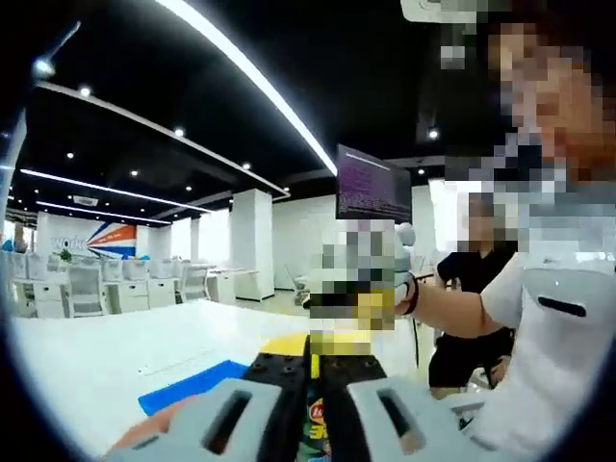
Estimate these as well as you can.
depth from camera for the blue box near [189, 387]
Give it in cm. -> ~22 cm
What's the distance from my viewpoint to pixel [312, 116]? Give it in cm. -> ~244 cm
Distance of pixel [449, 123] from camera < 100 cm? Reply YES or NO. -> NO
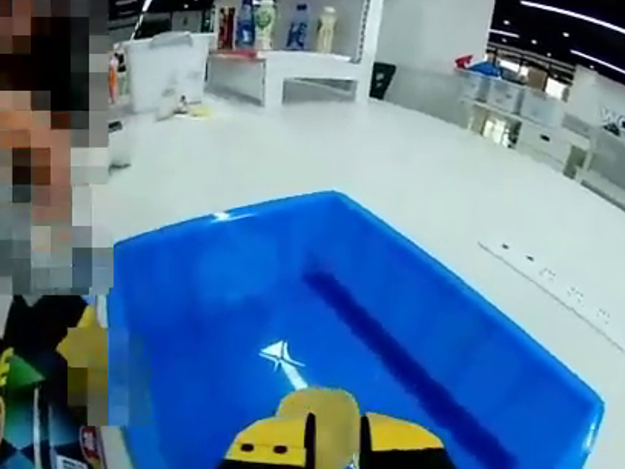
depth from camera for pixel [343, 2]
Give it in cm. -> ~92 cm
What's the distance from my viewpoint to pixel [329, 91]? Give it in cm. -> ~125 cm
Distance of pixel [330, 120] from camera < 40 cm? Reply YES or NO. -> NO
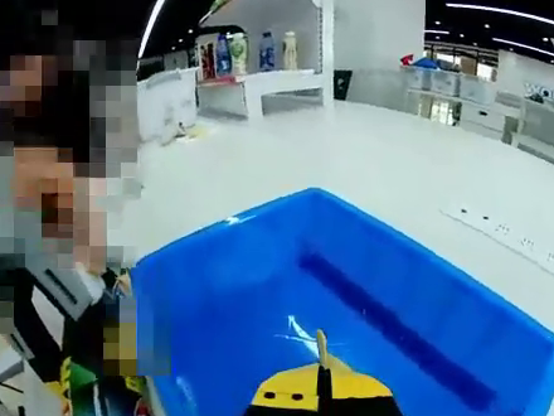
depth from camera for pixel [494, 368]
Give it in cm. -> ~10 cm
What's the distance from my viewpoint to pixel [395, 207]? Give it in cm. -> ~33 cm
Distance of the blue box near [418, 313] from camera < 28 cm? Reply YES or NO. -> YES
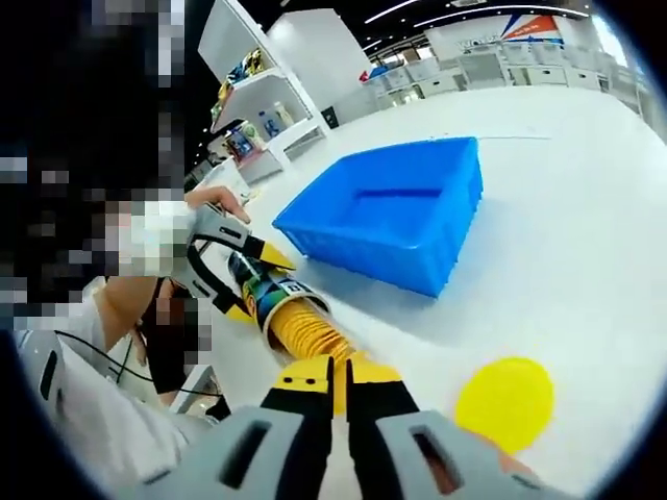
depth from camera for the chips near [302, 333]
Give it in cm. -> ~15 cm
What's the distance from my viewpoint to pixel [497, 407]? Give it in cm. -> ~9 cm
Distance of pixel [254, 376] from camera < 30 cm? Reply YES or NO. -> YES
